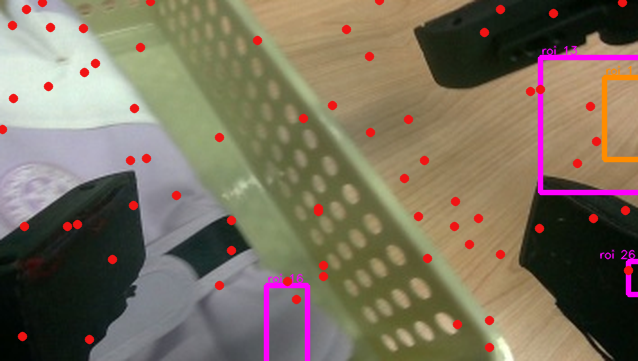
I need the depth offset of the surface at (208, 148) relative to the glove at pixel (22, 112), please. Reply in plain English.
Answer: The surface at (208, 148) is more remote from the camera than the glove at pixel (22, 112) by 9.4 cm.
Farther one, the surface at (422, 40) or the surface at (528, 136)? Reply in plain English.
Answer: Looking at the surface at (422, 40) and the surface at (528, 136), the one further back is the surface at (528, 136).
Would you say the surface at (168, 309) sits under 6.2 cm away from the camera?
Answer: no
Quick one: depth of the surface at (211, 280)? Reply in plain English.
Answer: Looking through the camera, the surface at (211, 280) is about 13.6 cm away.
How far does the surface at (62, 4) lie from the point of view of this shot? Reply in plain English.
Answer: The surface at (62, 4) has a depth from the camera of 17.5 cm.
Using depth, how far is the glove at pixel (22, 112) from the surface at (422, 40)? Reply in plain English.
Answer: The distance of the glove at pixel (22, 112) from the surface at (422, 40) is about 14.2 cm.
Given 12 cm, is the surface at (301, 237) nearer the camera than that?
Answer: no
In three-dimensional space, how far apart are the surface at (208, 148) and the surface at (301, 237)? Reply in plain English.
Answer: The distance separating the surface at (208, 148) and the surface at (301, 237) is roughly 7.7 cm.
